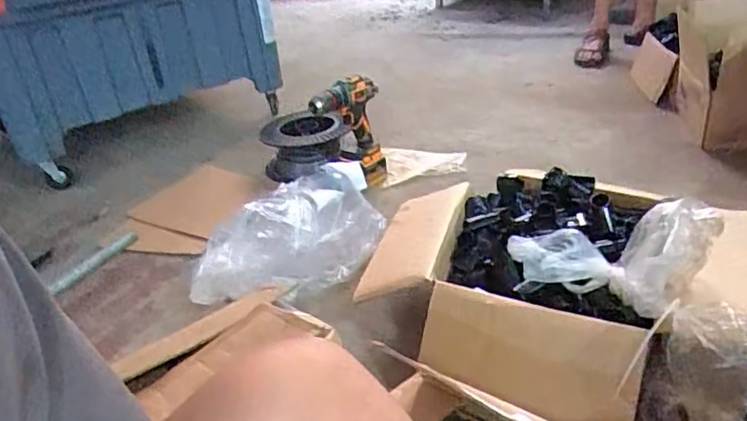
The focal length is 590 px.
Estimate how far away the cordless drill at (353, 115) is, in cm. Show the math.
Edge pixels: (325, 89), (385, 178)
True span ≈ 24.0 cm
Span in the image = sqrt((385 - 325)^2 + (178 - 89)^2) = 107 px
Distance from the camera = focal length * true span / span in the image = 590 * 24.0 / 107 = 132.3 cm
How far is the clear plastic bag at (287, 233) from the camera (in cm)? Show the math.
Edge pixels: (190, 299), (381, 213)
True span ≈ 36.6 cm
Span in the image = sqrt((381 - 190)^2 + (299 - 213)^2) = 209 px
Distance from the camera = focal length * true span / span in the image = 590 * 36.6 / 209 = 103.3 cm
